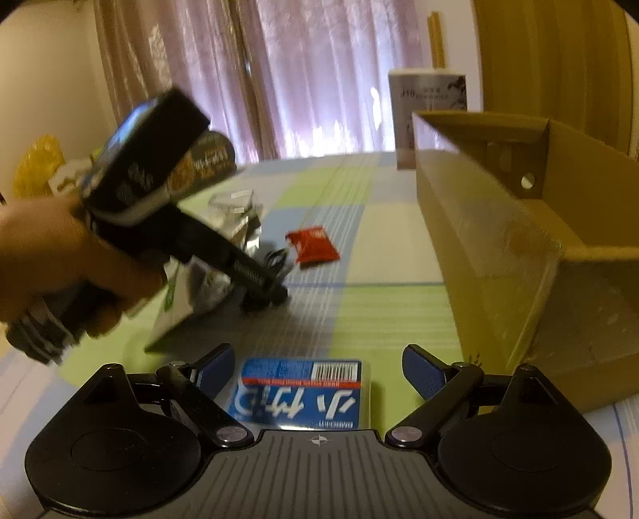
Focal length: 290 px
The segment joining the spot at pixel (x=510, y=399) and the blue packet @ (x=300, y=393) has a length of 0.119 metres.
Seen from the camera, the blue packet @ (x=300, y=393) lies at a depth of 0.160 metres.
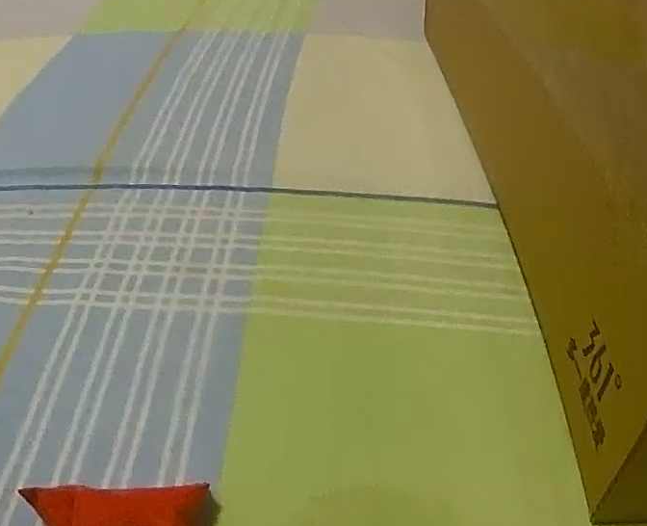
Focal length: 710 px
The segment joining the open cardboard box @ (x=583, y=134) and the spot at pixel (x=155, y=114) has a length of 0.218 metres.
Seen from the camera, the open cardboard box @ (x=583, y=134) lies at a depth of 0.196 metres.
